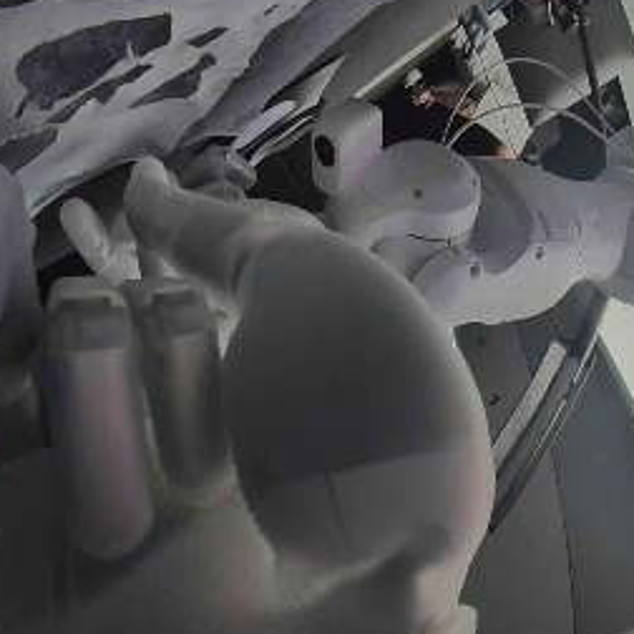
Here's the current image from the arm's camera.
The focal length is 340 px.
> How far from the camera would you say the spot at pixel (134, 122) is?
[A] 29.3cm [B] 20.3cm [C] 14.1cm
C
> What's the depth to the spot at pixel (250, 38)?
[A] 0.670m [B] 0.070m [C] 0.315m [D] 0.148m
D
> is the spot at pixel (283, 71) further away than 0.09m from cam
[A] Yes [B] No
A
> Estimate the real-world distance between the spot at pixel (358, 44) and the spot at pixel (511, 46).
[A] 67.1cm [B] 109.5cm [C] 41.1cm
B
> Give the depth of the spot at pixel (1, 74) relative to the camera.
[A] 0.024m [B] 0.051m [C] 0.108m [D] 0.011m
B
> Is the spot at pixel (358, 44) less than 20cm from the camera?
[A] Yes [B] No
B
